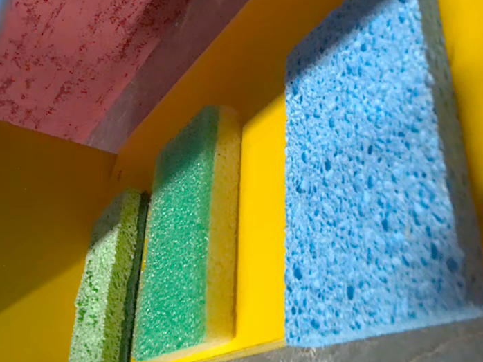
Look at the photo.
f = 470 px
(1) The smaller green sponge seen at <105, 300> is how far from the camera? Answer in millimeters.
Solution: ~298 mm
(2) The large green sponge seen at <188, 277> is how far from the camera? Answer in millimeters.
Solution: ~217 mm
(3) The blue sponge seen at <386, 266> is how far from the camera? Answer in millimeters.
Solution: ~137 mm
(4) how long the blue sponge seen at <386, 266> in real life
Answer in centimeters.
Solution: ~11.6 cm
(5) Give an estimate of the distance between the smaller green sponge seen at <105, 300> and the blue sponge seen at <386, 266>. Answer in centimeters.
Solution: ~23.2 cm
